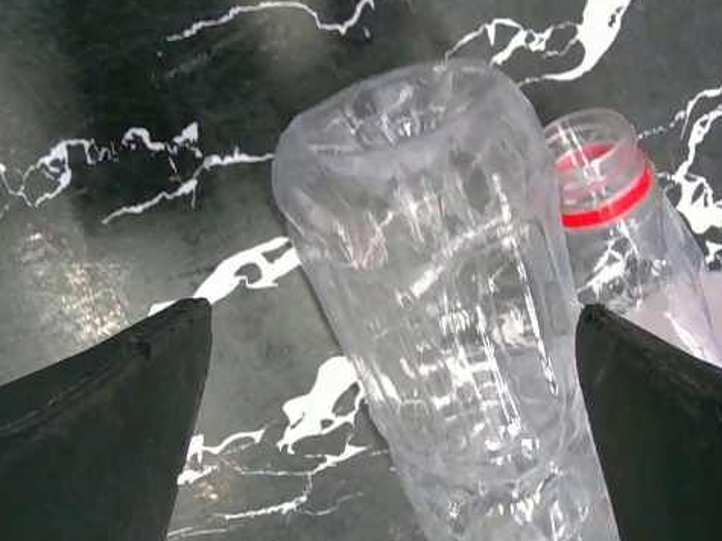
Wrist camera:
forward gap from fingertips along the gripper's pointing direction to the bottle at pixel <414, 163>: 0.013 metres
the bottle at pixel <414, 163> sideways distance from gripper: right: 0.005 metres
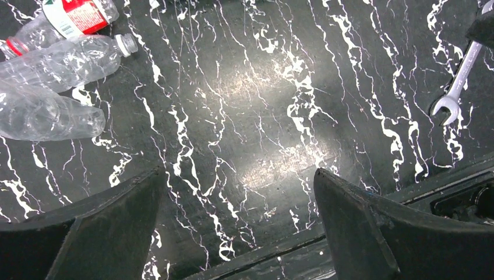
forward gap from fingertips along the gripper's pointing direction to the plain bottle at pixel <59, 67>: 0.218 metres
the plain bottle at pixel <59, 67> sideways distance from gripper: left: 0.251 metres
